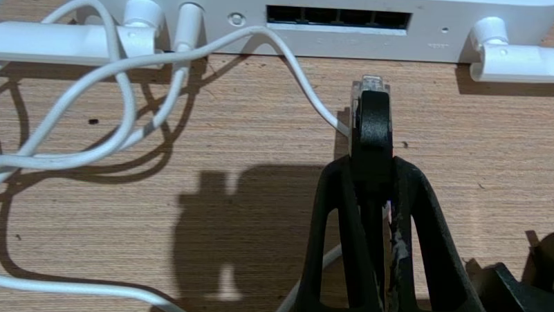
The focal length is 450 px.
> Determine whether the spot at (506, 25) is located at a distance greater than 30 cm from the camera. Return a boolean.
False
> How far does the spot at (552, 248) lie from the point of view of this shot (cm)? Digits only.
13.0
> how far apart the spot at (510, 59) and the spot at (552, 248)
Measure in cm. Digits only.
6.7
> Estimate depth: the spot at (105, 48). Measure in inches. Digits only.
6.2
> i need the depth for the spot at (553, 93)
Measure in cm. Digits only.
17.7
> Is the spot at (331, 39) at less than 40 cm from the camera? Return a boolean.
True
